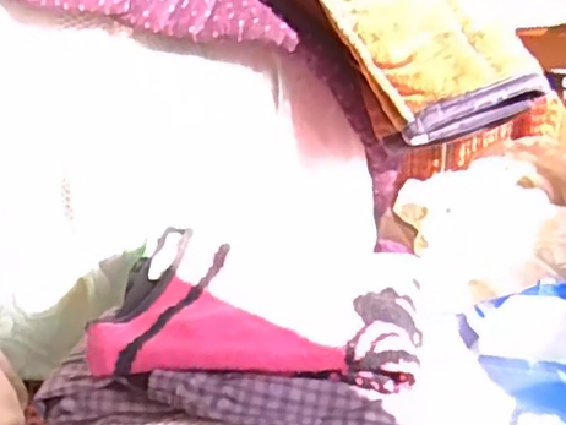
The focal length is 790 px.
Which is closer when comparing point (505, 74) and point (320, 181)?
point (505, 74)

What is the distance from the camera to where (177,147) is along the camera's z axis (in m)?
0.826

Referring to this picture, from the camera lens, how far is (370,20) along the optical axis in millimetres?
709

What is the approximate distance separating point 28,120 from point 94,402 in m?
0.332

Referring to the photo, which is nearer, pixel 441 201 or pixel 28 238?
pixel 28 238

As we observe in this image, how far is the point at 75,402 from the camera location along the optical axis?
2.065 feet

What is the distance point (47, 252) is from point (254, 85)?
0.292 m

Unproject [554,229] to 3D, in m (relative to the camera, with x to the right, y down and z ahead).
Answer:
(0.676, 0.043, 2.009)

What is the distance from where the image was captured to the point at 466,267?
2.192 meters

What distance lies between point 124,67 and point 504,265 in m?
1.575

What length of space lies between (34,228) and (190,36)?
27.2cm

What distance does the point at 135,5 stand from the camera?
0.777m

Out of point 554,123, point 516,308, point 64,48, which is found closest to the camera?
point 64,48

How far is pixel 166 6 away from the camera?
2.541 feet

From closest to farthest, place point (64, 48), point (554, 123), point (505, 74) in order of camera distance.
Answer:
1. point (505, 74)
2. point (64, 48)
3. point (554, 123)

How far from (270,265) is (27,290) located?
0.276m

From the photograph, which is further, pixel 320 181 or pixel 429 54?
pixel 320 181

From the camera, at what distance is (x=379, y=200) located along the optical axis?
34.88 inches

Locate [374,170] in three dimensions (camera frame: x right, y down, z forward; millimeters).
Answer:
(98, -45, 855)

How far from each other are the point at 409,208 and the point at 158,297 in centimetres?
172.7

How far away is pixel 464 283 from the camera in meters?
2.180

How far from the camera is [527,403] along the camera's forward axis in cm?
130.0

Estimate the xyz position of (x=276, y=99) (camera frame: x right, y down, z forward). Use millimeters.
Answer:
(-7, -114, 802)
